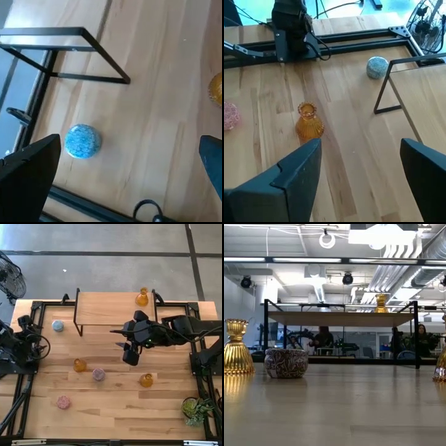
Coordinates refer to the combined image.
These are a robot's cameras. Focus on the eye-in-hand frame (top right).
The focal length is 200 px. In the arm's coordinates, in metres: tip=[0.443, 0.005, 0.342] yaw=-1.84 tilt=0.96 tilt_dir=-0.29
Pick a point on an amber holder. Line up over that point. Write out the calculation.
Amber holder: at (308, 121)
Going straight down, the gripper lands at: (344, 218)
Gap right in the image ≈ -0.084 m
Gap up in the image ≈ 0.185 m
Image right, in the arm's axes = (cos(yaw), sin(yaw)) = (cos(-1.84), sin(-1.84)) = (-0.266, -0.964)
Image up, in the arm's axes = (-sin(yaw), cos(yaw)) = (0.964, -0.266)
Move = gap right × image right + gap up × image up = -0.084 × (-0.266, -0.964) + 0.185 × (0.964, -0.266) = (0.201, 0.032) m
New position = tip + move = (0.443, 0.005) + (0.201, 0.032) = (0.644, 0.037) m
Distance to move = √(0.201² + 0.032²) = 0.204 m
Lined up to begin with (within 0.02 m)? 0.204 ≥ 0.02, so no
